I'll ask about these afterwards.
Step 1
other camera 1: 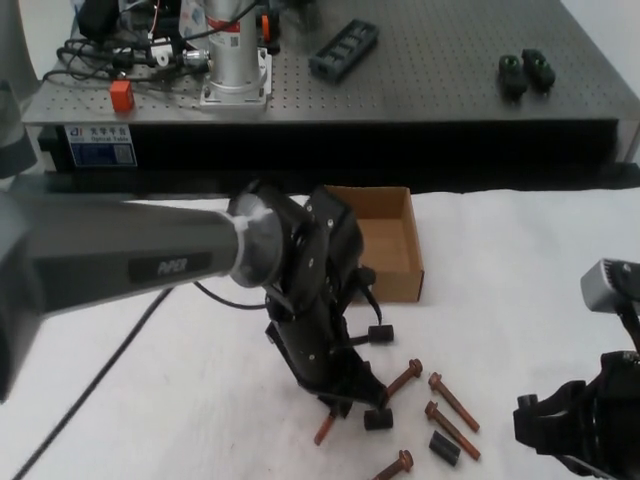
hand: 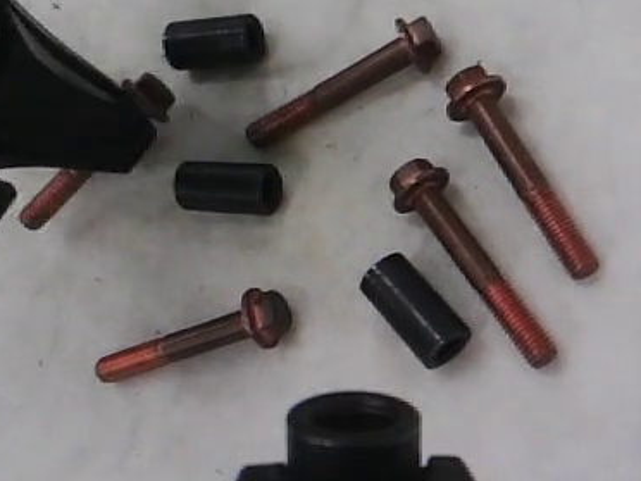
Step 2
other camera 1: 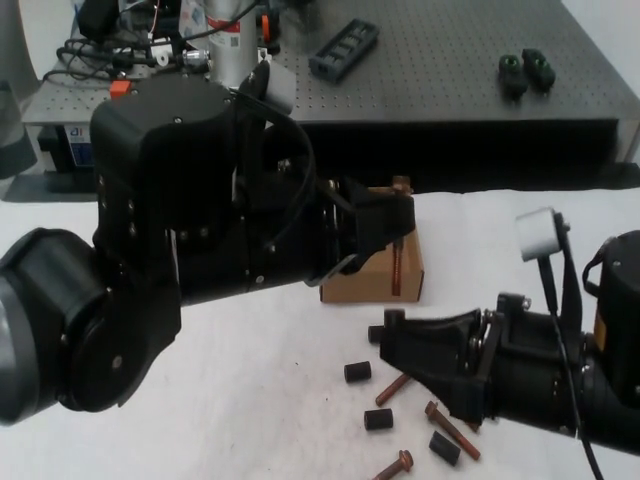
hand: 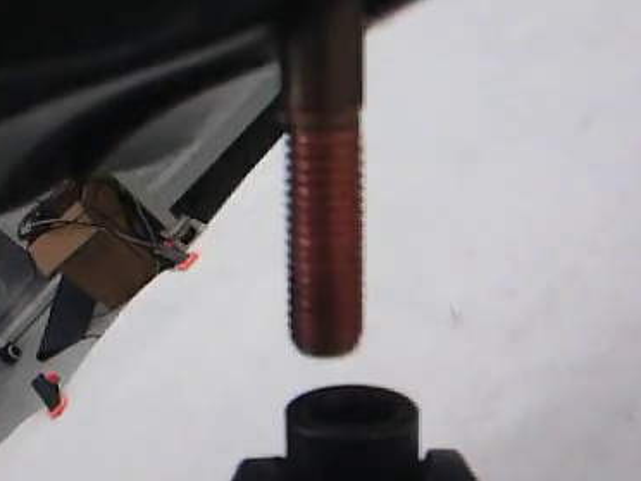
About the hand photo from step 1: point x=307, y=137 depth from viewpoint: 12 inches
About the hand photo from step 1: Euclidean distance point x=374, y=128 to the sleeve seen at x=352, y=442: 8 inches
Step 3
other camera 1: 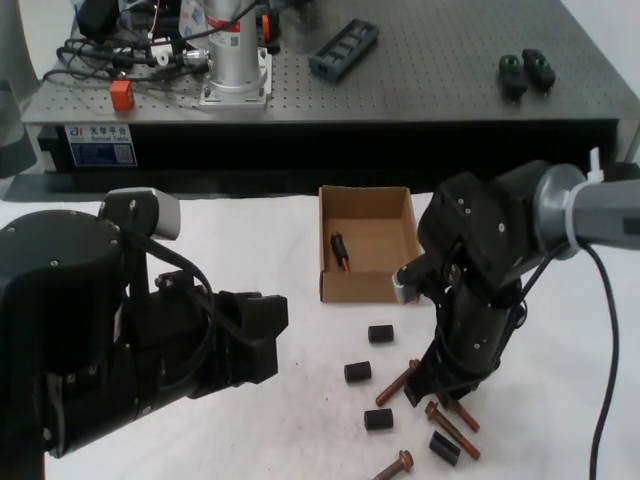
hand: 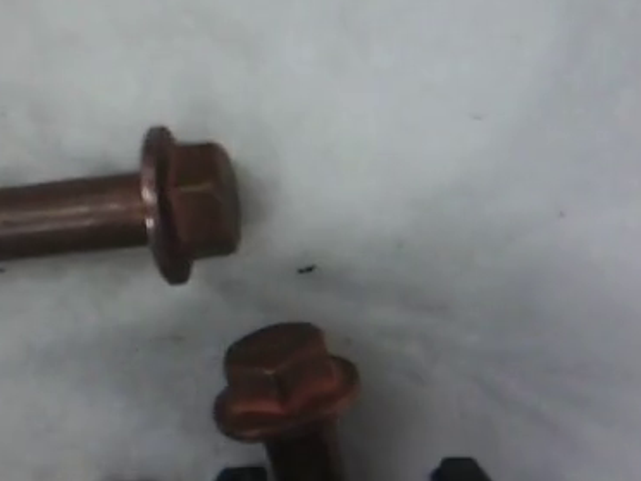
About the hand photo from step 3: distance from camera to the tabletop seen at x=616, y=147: 5 inches
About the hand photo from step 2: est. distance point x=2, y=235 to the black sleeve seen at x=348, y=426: 123 inches
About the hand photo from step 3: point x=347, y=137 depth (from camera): 5 inches
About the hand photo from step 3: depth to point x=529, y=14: 5 inches
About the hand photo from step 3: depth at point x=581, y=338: 5 inches
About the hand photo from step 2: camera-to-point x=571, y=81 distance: 22 inches
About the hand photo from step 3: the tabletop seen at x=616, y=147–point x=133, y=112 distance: 3 inches
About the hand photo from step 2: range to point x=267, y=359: 21 inches
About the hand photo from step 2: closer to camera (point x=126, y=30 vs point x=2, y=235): point x=126, y=30
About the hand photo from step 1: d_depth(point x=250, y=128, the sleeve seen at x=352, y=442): 8 inches
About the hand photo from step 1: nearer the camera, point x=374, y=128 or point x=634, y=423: point x=634, y=423
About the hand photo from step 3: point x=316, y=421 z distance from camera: 4 inches
